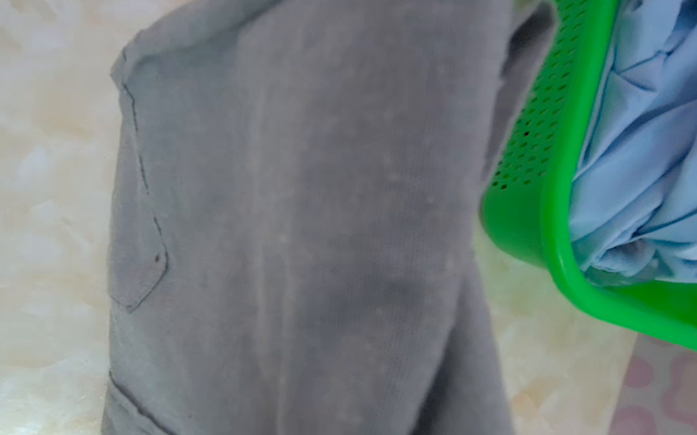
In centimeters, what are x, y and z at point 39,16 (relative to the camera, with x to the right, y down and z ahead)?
(-15.6, -9.4, 22.0)

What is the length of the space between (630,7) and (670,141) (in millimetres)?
69

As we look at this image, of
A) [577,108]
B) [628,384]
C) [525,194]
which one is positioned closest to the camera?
[577,108]

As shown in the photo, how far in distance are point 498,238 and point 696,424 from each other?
0.996ft

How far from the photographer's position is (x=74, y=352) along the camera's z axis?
0.221 m

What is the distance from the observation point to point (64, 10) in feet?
0.739

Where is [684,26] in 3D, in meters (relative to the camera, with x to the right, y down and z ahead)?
(0.179, -0.094, 0.261)

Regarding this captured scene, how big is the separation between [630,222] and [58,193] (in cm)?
31.1

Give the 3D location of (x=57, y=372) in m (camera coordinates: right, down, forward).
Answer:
(-0.159, 0.079, 0.217)

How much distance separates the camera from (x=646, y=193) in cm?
25.2

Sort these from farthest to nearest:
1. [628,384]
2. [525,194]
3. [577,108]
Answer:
1. [628,384]
2. [525,194]
3. [577,108]

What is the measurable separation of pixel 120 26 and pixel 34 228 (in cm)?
11.1

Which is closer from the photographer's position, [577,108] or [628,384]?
[577,108]

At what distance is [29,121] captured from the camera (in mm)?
216

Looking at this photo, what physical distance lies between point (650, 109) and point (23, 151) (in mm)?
331

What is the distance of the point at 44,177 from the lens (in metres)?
0.218

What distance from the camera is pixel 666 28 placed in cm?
24.3

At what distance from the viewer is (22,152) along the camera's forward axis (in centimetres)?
21.4

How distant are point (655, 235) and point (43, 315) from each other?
33.6cm

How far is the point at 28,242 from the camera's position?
214mm

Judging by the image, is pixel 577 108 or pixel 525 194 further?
pixel 525 194

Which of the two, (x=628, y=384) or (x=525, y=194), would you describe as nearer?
(x=525, y=194)

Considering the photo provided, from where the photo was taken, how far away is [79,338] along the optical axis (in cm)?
22.3
